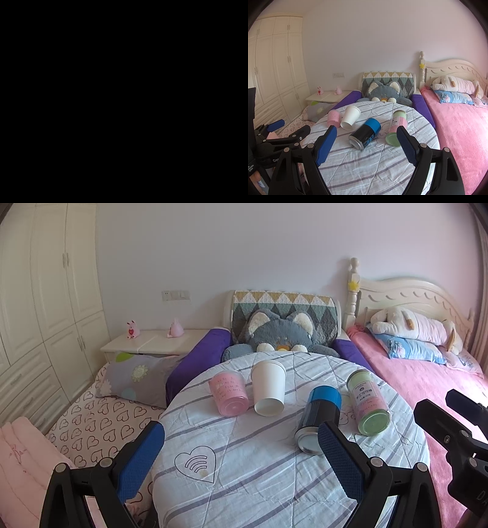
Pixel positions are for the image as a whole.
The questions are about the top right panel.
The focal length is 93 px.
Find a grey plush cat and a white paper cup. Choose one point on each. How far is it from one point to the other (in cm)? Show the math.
Grey plush cat: pixel (386, 93), depth ≈ 98.8 cm
White paper cup: pixel (350, 117), depth ≈ 36.8 cm
Difference in the image plane ≈ 32.4 cm
Depth difference = 98.8 - 36.8 = 62.0 cm
Distance = √(difference in the image plane² + depth difference²) = √(32.4² + 62.0²) = 70.0 cm
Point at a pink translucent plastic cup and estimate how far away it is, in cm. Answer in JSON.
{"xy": [333, 118], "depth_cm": 36.8}
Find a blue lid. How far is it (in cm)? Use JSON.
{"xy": [373, 125], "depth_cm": 30.4}
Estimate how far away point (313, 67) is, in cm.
158.7
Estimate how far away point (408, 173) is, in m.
0.174
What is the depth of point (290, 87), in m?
1.402
